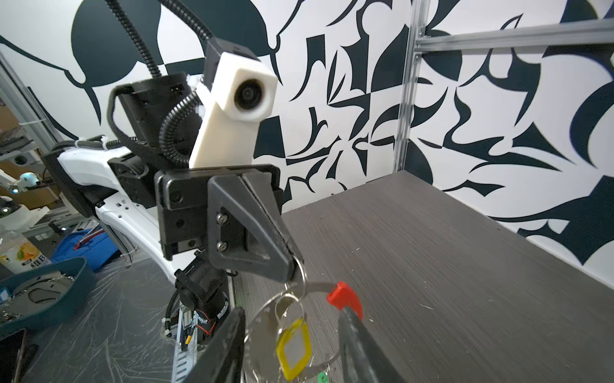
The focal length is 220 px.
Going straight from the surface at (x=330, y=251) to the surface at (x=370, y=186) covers 336 millimeters.
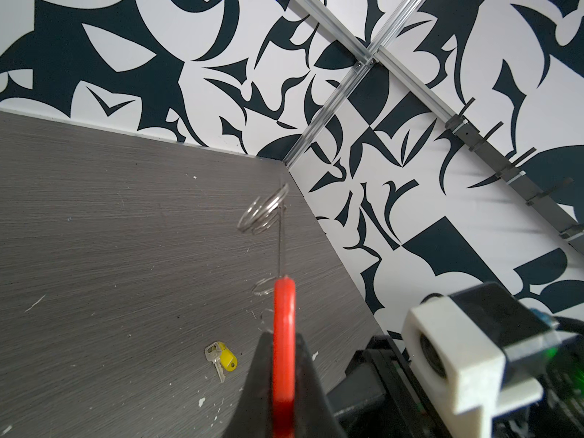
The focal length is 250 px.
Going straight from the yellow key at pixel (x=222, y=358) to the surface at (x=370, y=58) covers 823 millimeters.
